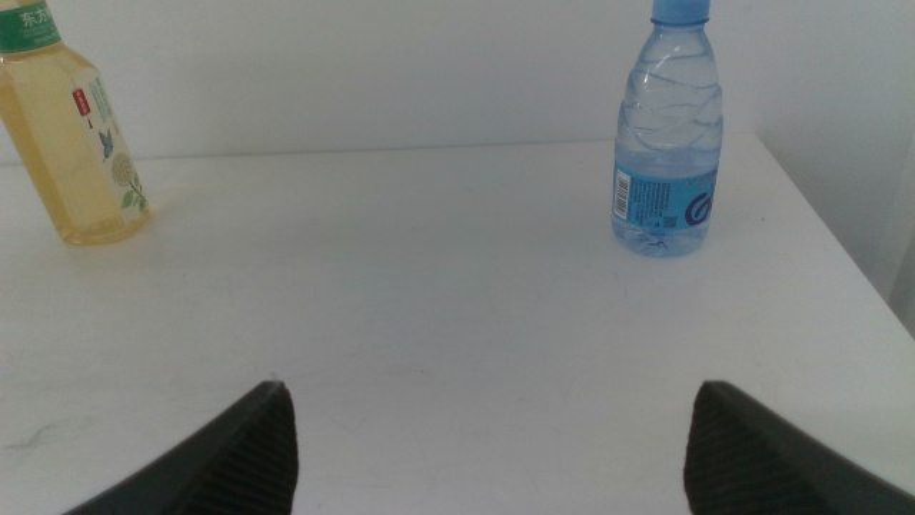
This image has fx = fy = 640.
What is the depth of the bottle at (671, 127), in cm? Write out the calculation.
Actual size ≈ 6.5 cm
Opposite edges: (618, 120), (723, 134)
Size in pixels = sqrt((723 - 618)^2 + (134 - 120)^2) = 106 px
Distance from the camera = focal length * actual size / size in pixels = 640 * 6.5 / 106 = 39.2 cm
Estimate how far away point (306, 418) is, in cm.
33.3
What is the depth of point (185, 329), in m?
0.407
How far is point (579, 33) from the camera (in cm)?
56.7
